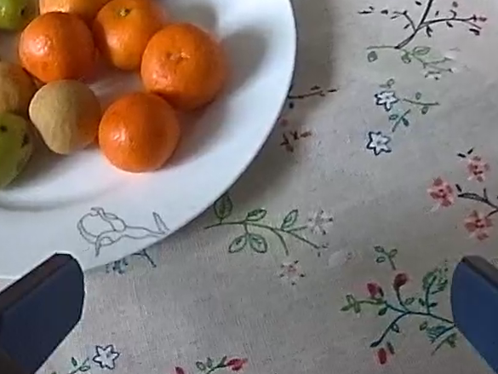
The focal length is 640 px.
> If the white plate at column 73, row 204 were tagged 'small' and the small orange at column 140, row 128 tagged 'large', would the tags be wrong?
yes
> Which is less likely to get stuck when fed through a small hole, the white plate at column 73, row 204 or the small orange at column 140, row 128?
the small orange
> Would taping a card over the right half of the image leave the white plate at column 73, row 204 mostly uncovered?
yes
